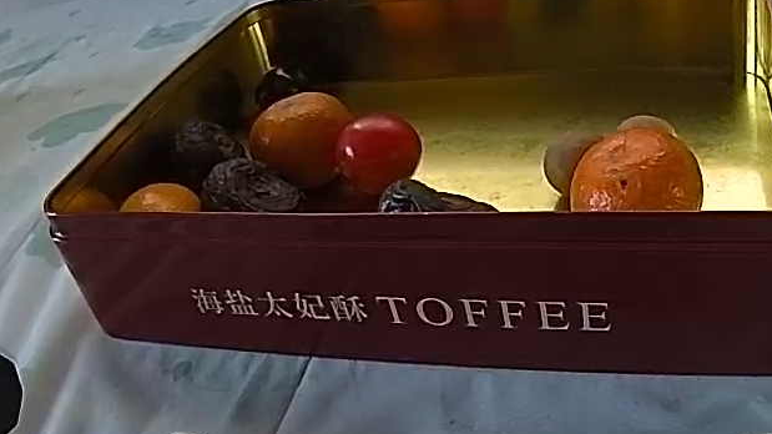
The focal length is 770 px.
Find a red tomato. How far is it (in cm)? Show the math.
Pixel: (377, 151)
Opposite edges: (339, 169), (416, 129)
Size in the image = √((416 - 339)² + (169 - 129)²) = 87 px
Real size ≈ 3.1 cm
Depth = focal length × real size / size in the image = 770 × 3.1 / 87 = 27.4 cm
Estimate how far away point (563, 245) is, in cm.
17.3
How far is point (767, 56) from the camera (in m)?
0.281
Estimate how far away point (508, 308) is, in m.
0.190
